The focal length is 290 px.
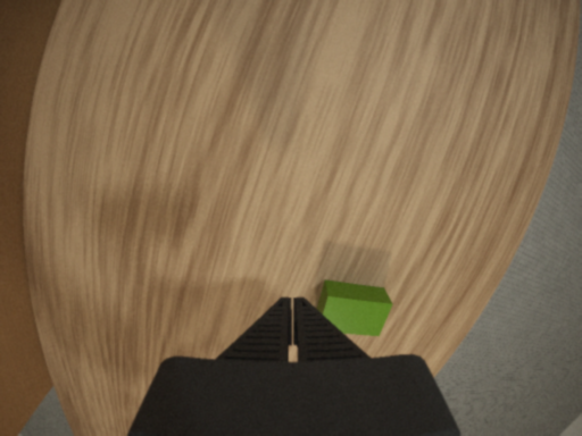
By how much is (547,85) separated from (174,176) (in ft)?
1.144

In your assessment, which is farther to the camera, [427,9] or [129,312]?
[129,312]

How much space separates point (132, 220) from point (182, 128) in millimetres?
90

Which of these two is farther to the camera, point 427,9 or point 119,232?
point 119,232

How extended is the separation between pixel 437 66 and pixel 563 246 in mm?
1538

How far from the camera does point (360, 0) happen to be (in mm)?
169

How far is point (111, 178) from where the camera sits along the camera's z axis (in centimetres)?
21.1

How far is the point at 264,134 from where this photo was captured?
20.2 cm

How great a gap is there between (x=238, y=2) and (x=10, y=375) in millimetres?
751

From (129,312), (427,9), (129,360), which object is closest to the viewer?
(427,9)

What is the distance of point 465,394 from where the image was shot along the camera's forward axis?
4.275ft

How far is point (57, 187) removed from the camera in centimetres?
21.2

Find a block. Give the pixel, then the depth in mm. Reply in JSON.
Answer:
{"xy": [355, 307], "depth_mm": 215}

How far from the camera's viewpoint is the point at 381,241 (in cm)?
22.6

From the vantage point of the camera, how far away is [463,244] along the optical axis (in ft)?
0.746

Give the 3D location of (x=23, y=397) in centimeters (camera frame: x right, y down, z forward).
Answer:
(-61.9, 41.6, 37.0)

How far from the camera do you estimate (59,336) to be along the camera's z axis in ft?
0.888

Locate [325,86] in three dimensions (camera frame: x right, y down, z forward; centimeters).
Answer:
(2.5, -9.3, 19.1)
